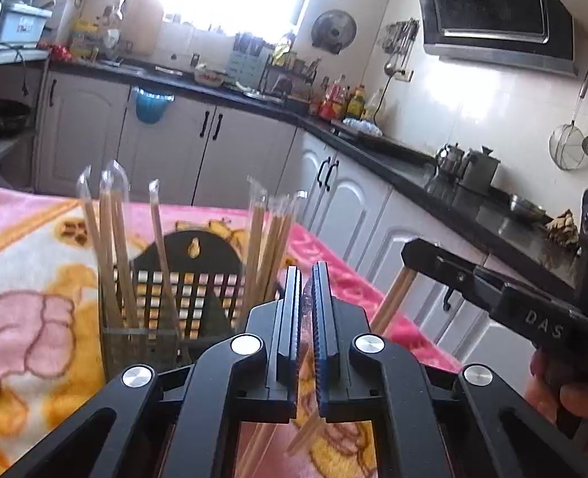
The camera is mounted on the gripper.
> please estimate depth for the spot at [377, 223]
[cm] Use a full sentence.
The camera is separated from the spot at [377, 223] by 101.6cm.
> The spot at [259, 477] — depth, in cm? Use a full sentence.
The spot at [259, 477] sits 25.8cm from the camera.
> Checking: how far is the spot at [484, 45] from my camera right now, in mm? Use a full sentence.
In camera coordinates, the spot at [484, 45] has a depth of 1143mm.
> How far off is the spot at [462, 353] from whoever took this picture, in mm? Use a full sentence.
Along the camera's viewing axis, the spot at [462, 353] is 684mm out.
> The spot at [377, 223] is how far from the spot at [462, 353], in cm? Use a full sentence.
The direct distance between the spot at [462, 353] and the spot at [377, 223] works out to 47.1cm.
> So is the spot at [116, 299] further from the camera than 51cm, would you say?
No.
